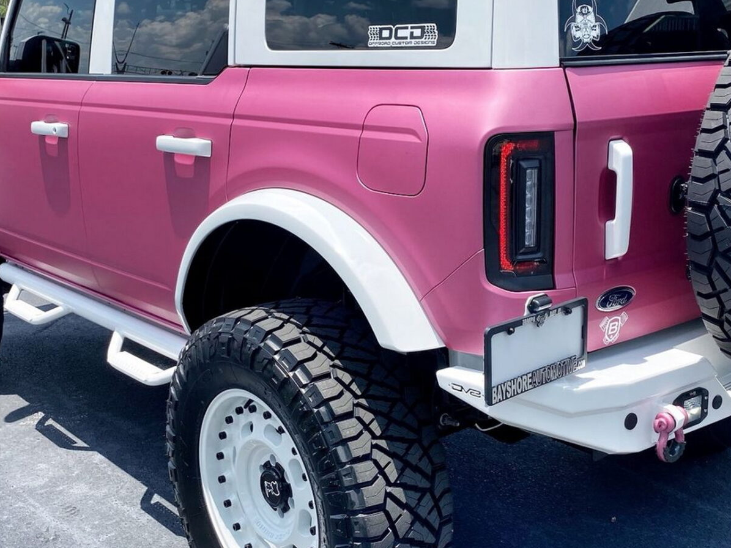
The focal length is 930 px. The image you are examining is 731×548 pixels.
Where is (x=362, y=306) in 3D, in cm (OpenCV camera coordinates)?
(-1, 8, 239)

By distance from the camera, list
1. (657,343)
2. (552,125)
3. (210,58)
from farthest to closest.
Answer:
(210,58)
(657,343)
(552,125)

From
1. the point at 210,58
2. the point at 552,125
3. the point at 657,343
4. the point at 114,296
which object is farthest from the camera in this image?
the point at 114,296

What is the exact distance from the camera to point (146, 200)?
334cm

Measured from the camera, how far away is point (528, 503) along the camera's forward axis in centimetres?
365

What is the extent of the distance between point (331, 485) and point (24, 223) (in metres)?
2.40

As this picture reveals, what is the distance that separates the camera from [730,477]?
3812 mm

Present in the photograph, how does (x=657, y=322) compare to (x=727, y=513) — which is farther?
(x=727, y=513)

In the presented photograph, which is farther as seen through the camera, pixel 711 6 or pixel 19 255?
pixel 19 255

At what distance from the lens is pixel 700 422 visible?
2.46m

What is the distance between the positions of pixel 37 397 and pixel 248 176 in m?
2.55

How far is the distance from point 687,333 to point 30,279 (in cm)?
300

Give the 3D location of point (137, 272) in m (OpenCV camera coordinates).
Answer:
(-0.85, -0.01, 3.54)

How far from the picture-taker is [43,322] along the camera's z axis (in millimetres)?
4076

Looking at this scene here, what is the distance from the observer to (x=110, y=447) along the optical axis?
424 centimetres

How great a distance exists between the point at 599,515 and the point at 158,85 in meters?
2.28

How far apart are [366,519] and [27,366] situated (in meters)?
3.45

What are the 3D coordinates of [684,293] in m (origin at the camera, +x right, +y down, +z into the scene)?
(0.93, 0.06, 2.66)

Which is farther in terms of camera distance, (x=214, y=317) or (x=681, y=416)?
(x=214, y=317)

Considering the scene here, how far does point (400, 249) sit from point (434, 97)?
1.30ft

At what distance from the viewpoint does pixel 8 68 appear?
14.2 feet

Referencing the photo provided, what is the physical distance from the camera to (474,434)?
432cm

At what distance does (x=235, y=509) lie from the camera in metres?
2.90
